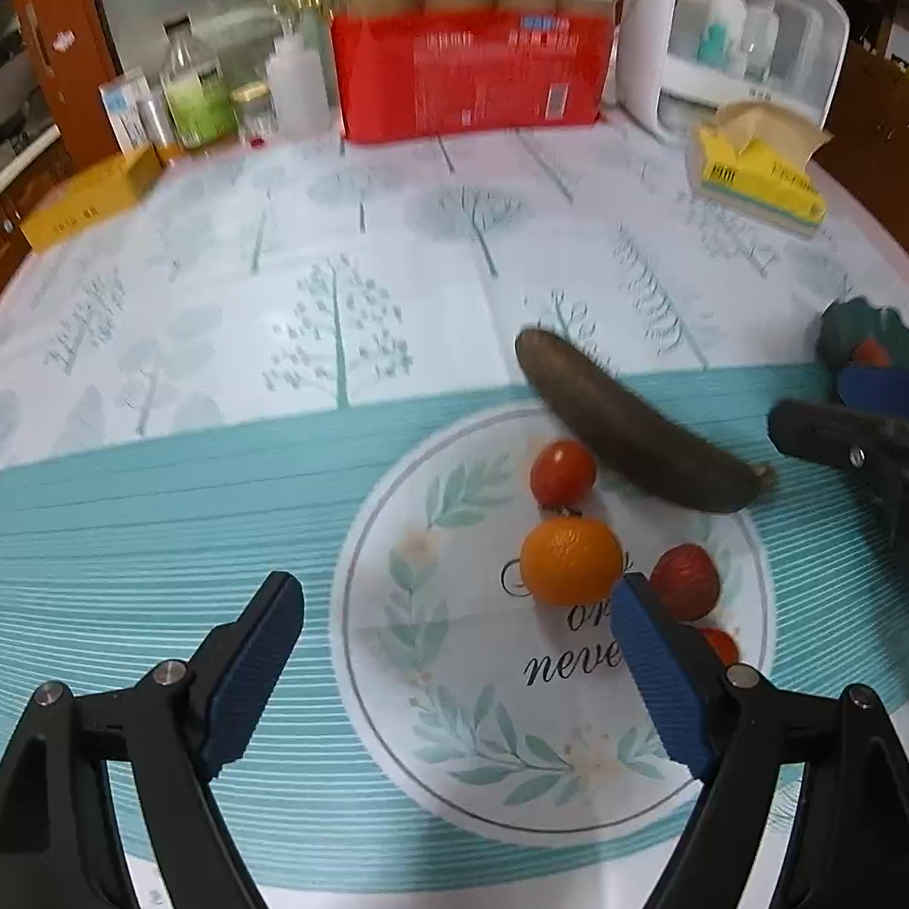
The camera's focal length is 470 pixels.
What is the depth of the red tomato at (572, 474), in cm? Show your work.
Actual span ≈ 2.9 cm
Opposite edges: (530, 474), (596, 474)
Apparent span = 596 - 530 = 66 px
Distance from the camera = focal length · actual span / apparent span = 470 · 2.9 / 66 = 20.7 cm
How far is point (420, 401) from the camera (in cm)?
23.6
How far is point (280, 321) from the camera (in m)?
0.27
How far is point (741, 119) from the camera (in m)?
0.28
